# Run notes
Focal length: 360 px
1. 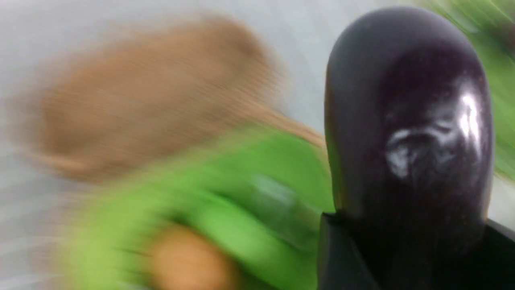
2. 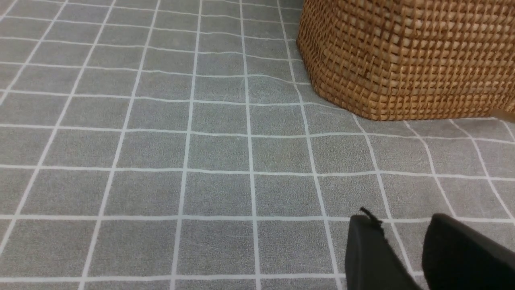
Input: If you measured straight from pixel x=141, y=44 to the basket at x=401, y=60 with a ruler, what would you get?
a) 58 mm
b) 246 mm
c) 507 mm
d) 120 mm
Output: b) 246 mm
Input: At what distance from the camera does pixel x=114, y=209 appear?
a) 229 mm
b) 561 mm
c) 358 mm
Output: a) 229 mm
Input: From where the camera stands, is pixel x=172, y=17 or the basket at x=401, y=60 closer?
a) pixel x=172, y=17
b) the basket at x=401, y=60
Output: b) the basket at x=401, y=60
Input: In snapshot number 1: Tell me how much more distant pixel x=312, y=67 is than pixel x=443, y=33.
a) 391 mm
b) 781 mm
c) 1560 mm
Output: a) 391 mm
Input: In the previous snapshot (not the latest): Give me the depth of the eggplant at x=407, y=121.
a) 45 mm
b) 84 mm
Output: b) 84 mm
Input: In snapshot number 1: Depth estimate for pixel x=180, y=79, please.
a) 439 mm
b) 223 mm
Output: a) 439 mm
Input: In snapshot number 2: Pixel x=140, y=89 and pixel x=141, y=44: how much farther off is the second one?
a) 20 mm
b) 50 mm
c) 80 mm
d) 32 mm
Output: b) 50 mm
